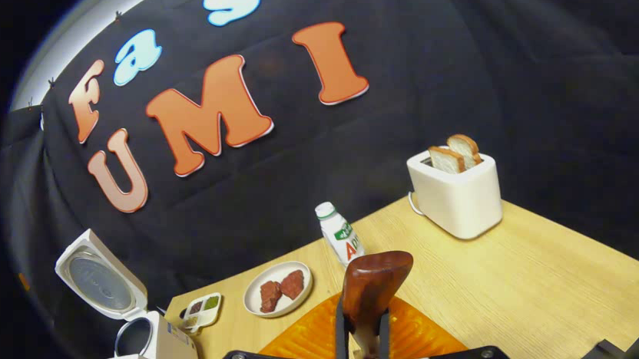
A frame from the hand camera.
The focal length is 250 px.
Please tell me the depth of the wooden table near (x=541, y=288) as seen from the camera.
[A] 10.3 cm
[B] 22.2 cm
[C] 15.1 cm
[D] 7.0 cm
[B]
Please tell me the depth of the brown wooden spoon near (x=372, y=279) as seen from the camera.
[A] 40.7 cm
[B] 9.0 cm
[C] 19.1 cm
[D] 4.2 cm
[B]
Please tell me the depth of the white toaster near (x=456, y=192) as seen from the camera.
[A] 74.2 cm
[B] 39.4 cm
[B]
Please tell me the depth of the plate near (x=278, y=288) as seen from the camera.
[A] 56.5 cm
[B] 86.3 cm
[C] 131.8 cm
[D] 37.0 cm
[A]
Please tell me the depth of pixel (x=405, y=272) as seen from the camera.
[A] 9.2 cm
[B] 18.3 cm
[A]
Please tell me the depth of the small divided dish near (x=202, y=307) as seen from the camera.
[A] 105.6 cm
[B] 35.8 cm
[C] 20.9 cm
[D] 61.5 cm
[D]
